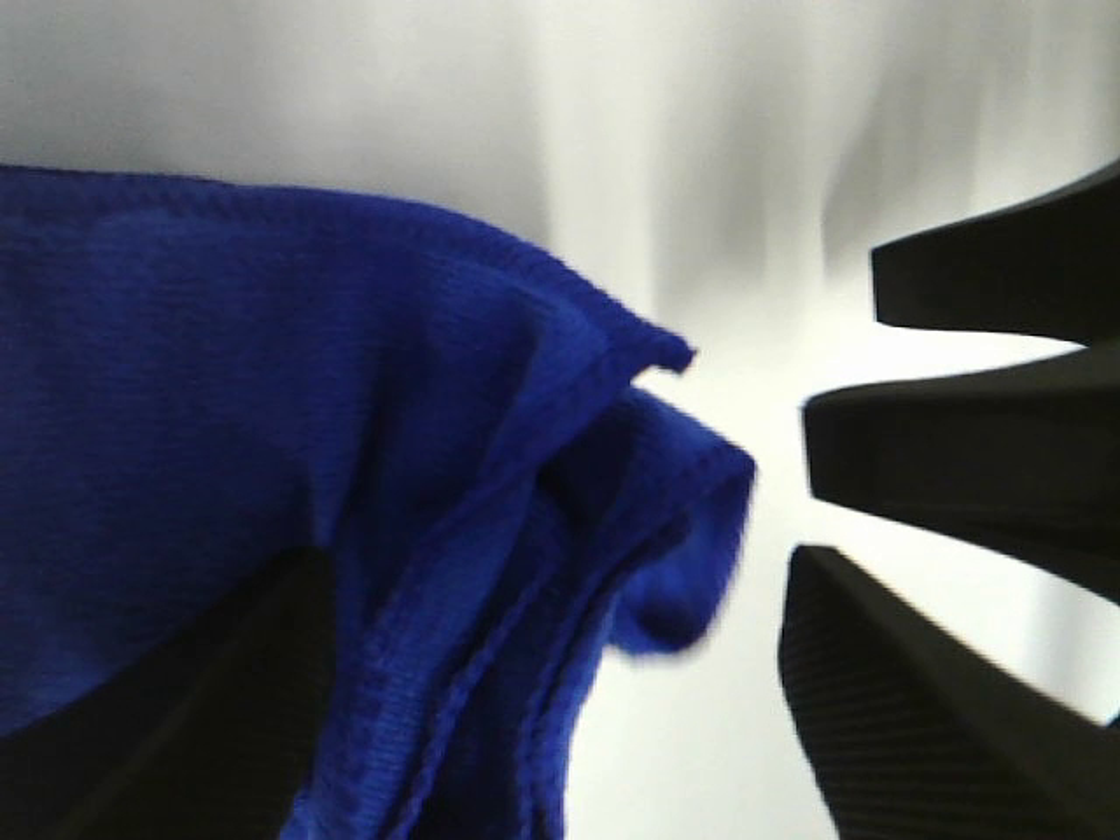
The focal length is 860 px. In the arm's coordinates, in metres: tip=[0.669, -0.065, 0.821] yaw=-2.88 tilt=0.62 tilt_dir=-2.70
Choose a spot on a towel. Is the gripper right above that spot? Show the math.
Towel: at (265, 440)
Going straight down, the gripper lands at: (348, 458)
Gap right in the image ≈ -0.030 m
Gap up in the image ≈ 0.023 m
Image right, in the arm's axes = (cos(yaw), sin(yaw)) = (cos(-2.88), sin(-2.88)) = (-0.966, -0.259)
Image up, in the arm's axes = (-sin(yaw), cos(yaw)) = (0.259, -0.966)
Move = gap right * image right + gap up * image up = -0.030 * (-0.966, -0.259) + 0.023 * (0.259, -0.966) = (0.035, -0.014) m
Target = tip + move = (0.669, -0.065) + (0.035, -0.014) = (0.704, -0.079) m
Distance to move = sqrt(0.035^2 + (-0.014)^2) = 0.038 m
Lined up (within 0.02 m)? 0.038 >= 0.02, so no
